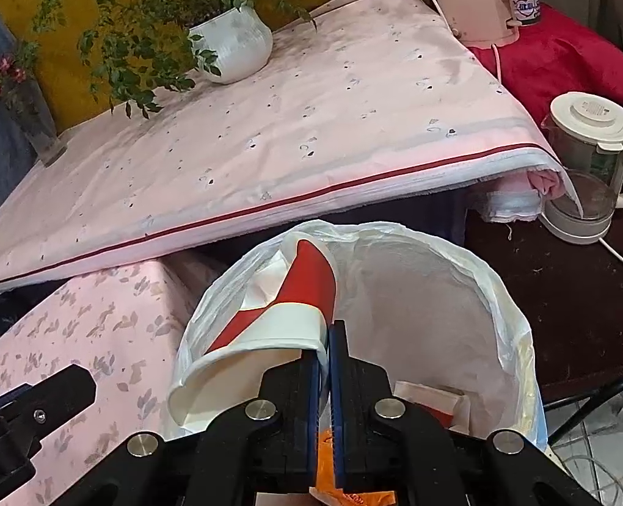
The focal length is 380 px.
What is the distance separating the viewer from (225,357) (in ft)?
0.377

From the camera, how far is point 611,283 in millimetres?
442

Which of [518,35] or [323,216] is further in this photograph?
[518,35]

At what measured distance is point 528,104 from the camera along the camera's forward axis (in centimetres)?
51.5

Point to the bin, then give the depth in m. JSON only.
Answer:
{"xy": [446, 259], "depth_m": 0.249}

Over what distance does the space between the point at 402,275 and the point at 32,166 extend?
4.517 feet

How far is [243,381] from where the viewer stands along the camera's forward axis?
0.407 feet

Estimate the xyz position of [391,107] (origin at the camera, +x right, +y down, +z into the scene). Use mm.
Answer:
(87, -159, 387)

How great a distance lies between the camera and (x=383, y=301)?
0.336 meters

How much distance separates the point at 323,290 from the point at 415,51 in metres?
0.486

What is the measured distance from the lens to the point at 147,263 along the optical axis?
16.56 inches

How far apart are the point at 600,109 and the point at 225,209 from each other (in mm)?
513

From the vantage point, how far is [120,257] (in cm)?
42.5

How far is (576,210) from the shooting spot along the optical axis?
1.603 ft

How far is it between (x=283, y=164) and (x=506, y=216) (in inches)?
8.84

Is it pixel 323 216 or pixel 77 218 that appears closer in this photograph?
pixel 323 216

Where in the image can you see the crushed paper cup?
[262, 320]

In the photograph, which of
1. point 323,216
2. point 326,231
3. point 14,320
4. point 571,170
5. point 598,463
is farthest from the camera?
point 14,320

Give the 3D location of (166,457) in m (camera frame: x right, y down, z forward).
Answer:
(-0.030, 0.043, 0.067)
